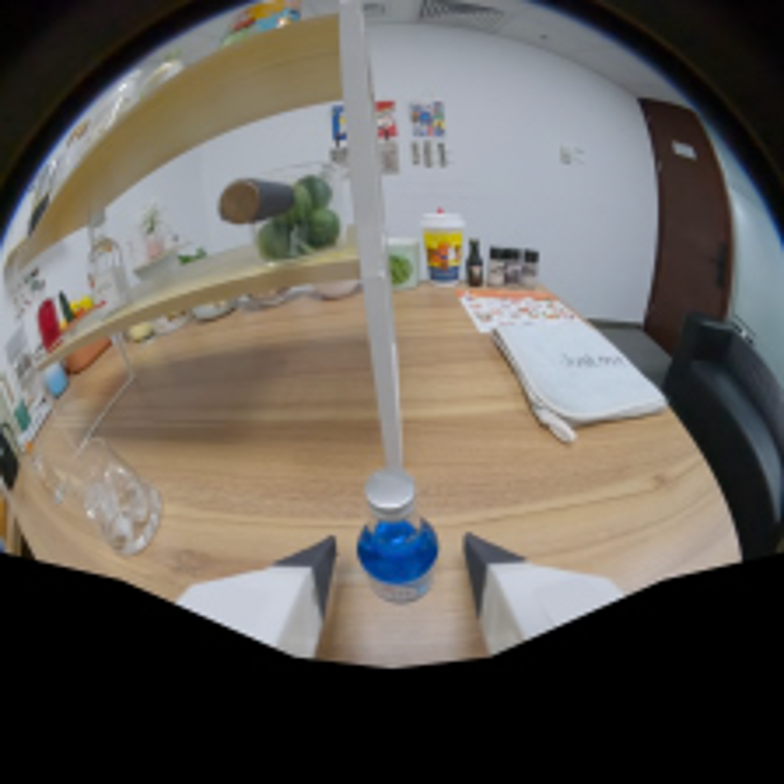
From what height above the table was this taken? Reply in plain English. It's 19.0cm up.
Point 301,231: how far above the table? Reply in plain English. It's 17.7cm up.
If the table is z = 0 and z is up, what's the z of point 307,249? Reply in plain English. It's 16.6cm up.
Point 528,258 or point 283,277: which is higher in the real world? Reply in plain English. It's point 283,277.
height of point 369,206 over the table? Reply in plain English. It's 18.6cm up.
